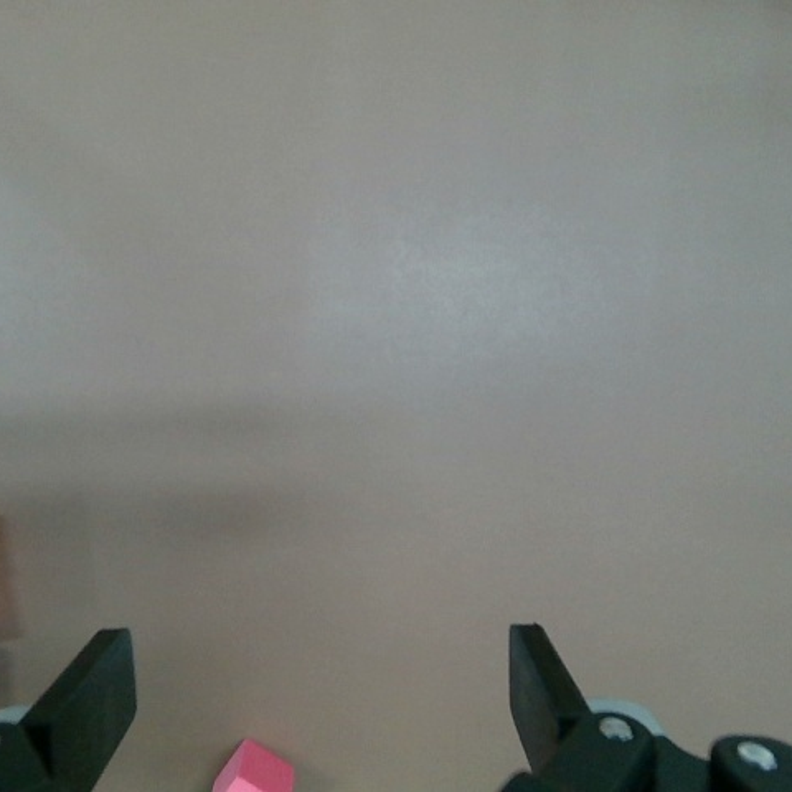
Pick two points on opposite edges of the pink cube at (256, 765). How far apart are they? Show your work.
True span ≈ 6.7 cm
Edges: (225, 765), (291, 765)
Span in the image = 291 - 225 = 66 px
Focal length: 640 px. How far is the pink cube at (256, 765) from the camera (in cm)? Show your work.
Distance = focal length · true span / span in the image = 640 · 6.7 / 66 = 65.0 cm
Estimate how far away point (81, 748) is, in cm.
12.1
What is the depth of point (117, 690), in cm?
14.1
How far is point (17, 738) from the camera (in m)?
0.103
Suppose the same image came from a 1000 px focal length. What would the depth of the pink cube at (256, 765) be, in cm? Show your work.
Distance = focal length · true span / span in the image = 1000 · 6.7 / 66 = 101.5 cm
